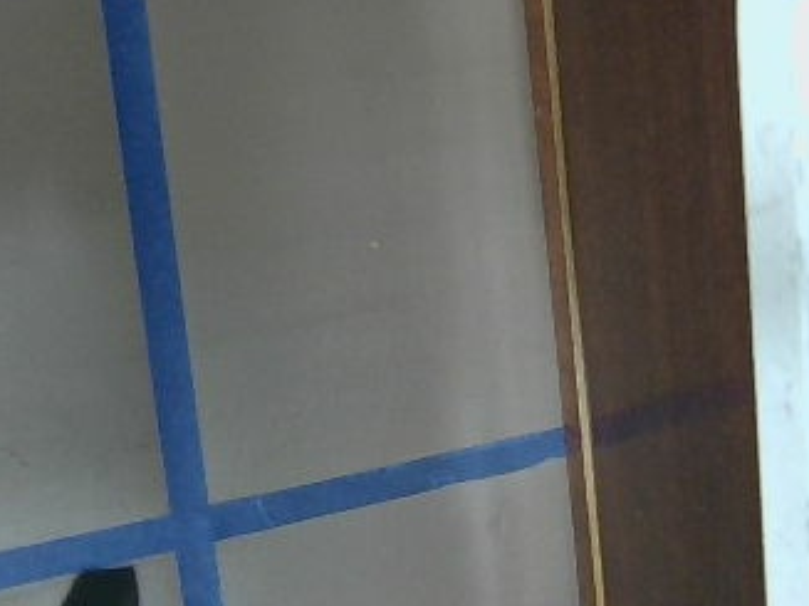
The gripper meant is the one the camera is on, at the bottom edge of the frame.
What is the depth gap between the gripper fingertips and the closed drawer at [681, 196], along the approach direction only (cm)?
8.8 centimetres forward.
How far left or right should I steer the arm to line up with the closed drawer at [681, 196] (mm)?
Approximately 48 millimetres right.
